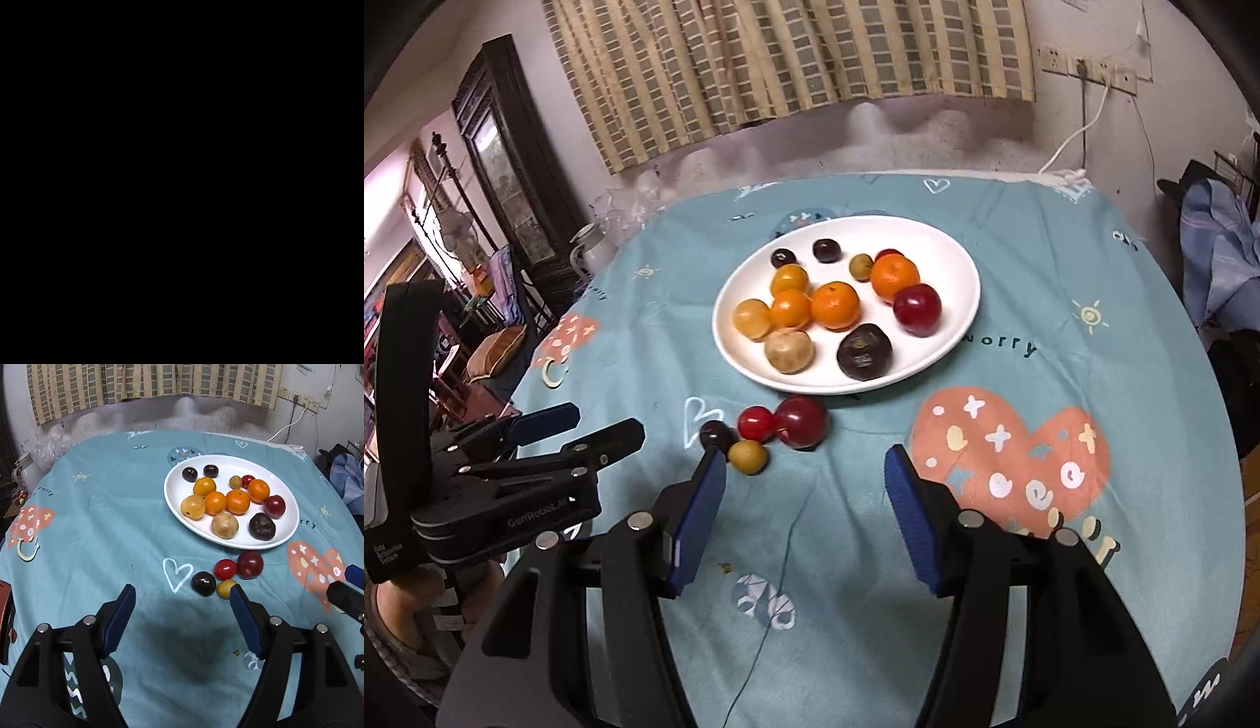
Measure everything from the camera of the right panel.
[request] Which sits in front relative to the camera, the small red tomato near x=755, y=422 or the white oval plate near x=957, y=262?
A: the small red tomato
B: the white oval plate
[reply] A
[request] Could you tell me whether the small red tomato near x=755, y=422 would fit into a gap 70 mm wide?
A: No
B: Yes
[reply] B
